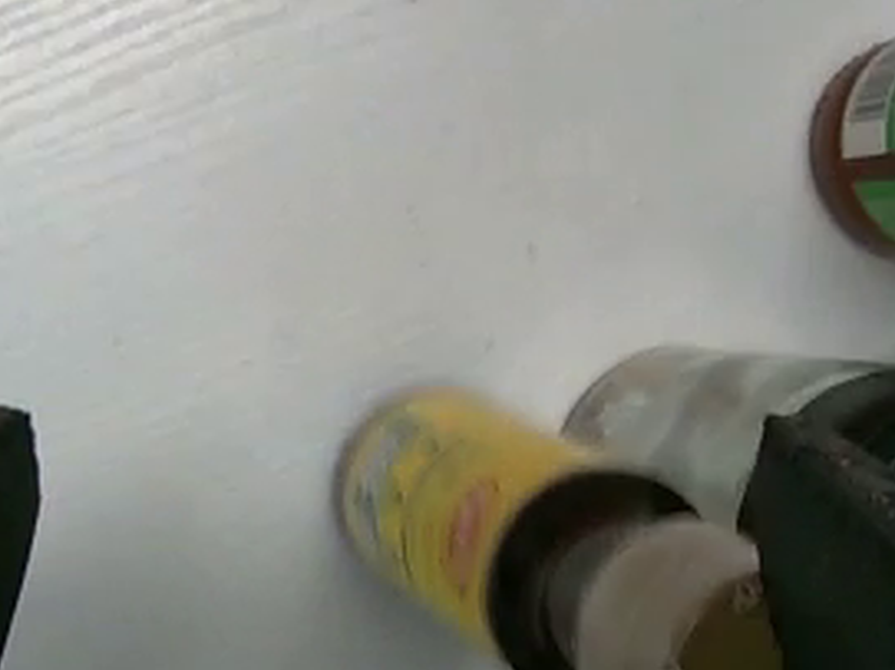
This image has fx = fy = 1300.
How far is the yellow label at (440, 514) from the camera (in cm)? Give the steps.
Physical size ≈ 3.7 cm
Opposite edges: (401, 584), (498, 411)
Apparent size = √((498 − 401)² + (584 − 411)²) = 198 px
Distance from the camera = focal length × physical size / apparent size = 1300 × 3.7 / 198 = 24.3 cm
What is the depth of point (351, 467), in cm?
28.3
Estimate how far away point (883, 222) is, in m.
0.298
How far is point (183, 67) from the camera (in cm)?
27.5
